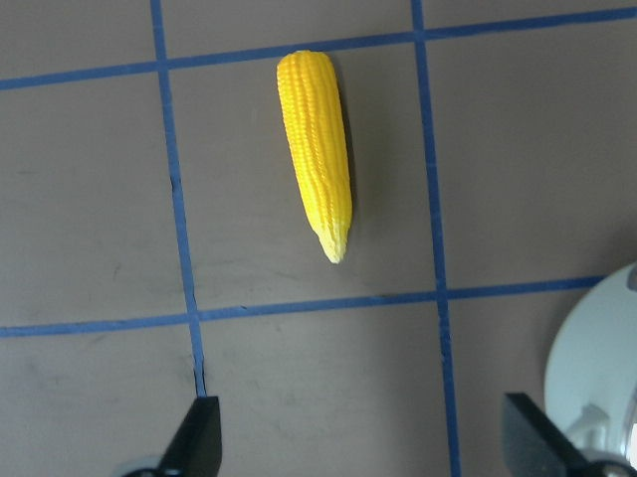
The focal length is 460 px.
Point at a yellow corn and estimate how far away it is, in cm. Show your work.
Position in the image: (306, 79)
Edges: (301, 50), (336, 262)
Size in the image = √((336 − 301)² + (262 − 50)²) = 215 px
Real size ≈ 18.3 cm
Distance from the camera = focal length × real size / size in the image = 460 × 18.3 / 215 = 39.2 cm
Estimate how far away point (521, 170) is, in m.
0.424
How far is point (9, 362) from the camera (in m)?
0.462
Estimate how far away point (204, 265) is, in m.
0.445
